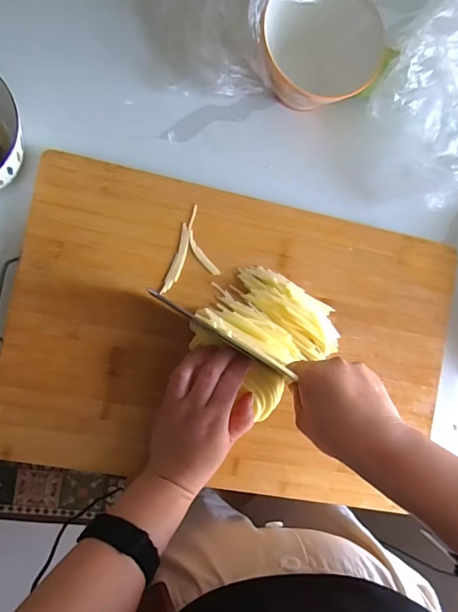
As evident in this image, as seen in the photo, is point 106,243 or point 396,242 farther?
point 396,242

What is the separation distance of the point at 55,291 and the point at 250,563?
31.8cm

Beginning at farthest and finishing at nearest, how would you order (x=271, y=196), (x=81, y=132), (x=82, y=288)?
1. (x=271, y=196)
2. (x=81, y=132)
3. (x=82, y=288)

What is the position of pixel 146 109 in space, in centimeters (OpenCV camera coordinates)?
(-9.2, -21.8, 47.9)

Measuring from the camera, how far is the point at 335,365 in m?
0.35

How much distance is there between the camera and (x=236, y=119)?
0.49m

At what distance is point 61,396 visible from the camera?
413mm

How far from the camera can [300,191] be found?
53.5 centimetres

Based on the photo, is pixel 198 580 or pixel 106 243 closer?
pixel 198 580

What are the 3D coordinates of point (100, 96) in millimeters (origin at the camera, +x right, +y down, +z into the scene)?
(-143, -232, 478)

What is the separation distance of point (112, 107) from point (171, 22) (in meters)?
0.11

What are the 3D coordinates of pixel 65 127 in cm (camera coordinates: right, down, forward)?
(-17.9, -19.5, 46.8)

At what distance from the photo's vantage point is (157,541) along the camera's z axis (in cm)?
34.6

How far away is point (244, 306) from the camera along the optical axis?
0.45m

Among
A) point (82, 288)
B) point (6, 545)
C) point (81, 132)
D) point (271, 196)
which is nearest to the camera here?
point (82, 288)

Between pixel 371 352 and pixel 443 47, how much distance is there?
30.4 centimetres

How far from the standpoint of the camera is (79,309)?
16.70 inches

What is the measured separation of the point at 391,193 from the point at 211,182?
220 millimetres

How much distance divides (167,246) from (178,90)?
17.5cm

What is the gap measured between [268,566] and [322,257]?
315 millimetres

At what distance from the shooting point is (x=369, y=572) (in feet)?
1.15

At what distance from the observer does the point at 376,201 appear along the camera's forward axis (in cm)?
52.4

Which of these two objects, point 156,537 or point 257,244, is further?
point 257,244
